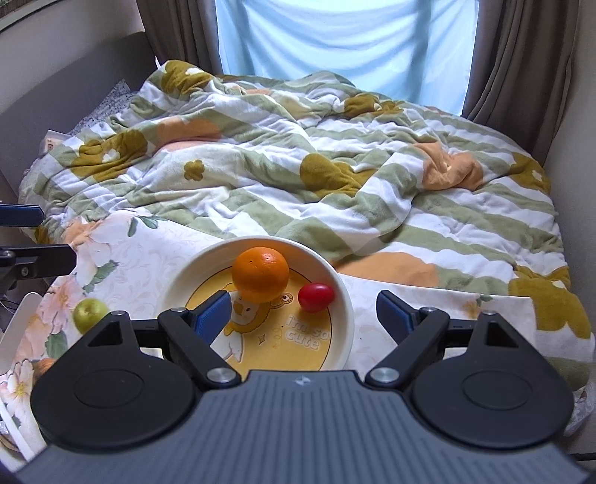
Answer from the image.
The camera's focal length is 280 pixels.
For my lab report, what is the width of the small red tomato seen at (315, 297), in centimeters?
Best guess: 3.6 centimeters.
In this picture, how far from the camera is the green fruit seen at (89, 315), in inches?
It's about 9.2 inches away.
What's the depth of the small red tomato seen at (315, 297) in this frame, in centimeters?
The small red tomato seen at (315, 297) sits about 26.4 centimeters away.
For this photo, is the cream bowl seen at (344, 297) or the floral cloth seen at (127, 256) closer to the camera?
the cream bowl
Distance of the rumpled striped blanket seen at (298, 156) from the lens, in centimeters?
Approximately 68.9 centimeters.
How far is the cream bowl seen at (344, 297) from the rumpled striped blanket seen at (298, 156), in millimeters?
About 500 millimeters, straight-line.
